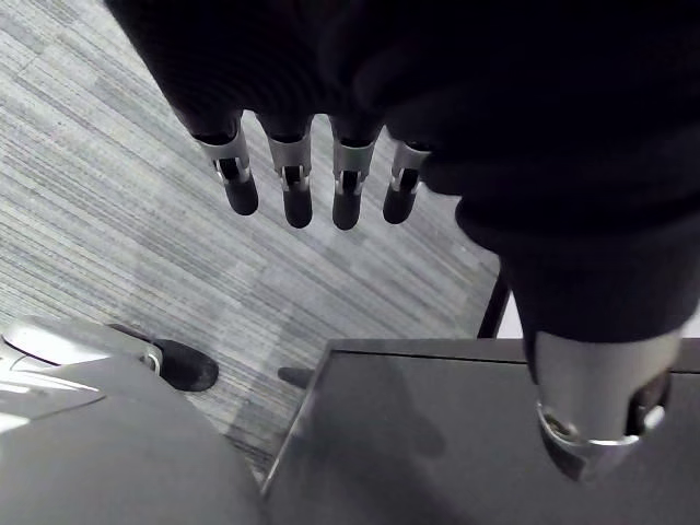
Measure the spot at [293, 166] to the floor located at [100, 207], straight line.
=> 0.530 m
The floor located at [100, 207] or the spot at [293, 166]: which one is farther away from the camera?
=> The floor located at [100, 207]
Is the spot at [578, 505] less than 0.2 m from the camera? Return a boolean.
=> True
